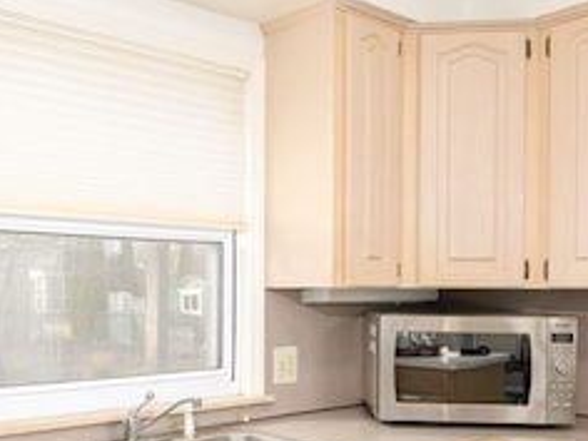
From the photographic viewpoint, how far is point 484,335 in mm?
2438

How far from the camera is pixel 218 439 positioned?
83.9 inches

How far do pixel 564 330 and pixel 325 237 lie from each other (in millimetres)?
814

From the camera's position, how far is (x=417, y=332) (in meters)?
2.45

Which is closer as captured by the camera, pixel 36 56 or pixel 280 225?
pixel 36 56

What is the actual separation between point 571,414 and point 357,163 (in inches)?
41.2

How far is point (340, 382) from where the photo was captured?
2.73 meters

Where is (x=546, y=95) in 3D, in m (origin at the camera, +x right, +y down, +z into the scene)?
(0.82, -0.40, 2.56)

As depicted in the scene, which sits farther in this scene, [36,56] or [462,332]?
[462,332]

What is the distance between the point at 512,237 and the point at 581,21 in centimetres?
71

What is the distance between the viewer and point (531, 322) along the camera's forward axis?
241 cm

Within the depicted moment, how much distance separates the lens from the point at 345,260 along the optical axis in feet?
7.62

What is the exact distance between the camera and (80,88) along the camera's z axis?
2.13 metres

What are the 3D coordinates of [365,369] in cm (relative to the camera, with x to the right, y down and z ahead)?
(26, 56, 273)

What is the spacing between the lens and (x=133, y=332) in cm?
224

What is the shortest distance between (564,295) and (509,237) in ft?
1.56

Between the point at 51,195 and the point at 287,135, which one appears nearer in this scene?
the point at 51,195

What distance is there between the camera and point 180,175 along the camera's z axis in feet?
7.72

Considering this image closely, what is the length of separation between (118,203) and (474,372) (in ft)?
4.12

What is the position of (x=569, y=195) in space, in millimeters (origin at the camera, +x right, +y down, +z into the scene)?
(878, -69, 2482)

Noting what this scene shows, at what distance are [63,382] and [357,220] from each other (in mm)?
1028
